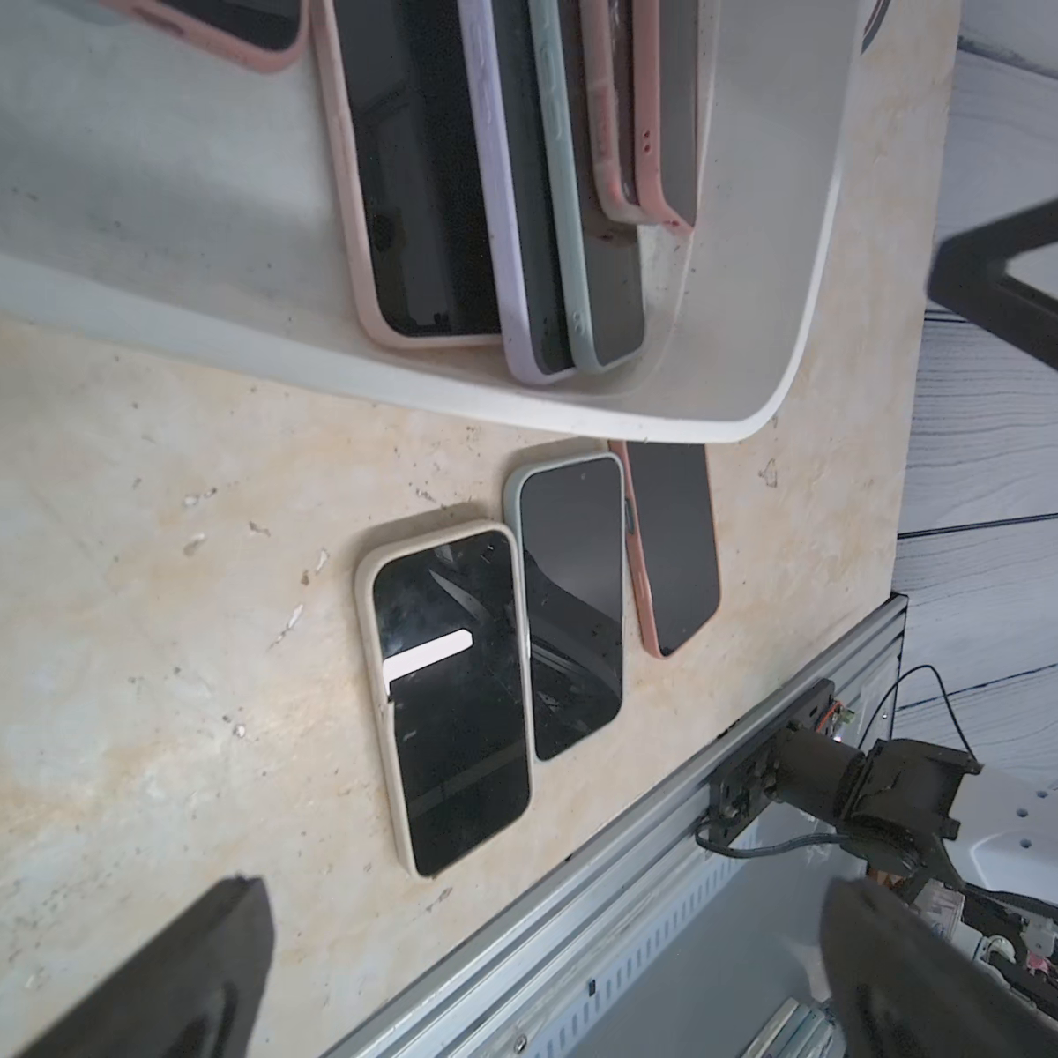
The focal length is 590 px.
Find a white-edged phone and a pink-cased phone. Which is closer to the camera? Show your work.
White-edged phone: at (440, 600), depth: about 25.0 cm
Pink-cased phone: at (222, 38), depth: about 15.6 cm
Comparison: 15.6 < 25.0
Closer: pink-cased phone
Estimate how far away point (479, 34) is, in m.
0.183
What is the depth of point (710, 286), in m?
0.290
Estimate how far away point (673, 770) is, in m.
0.419
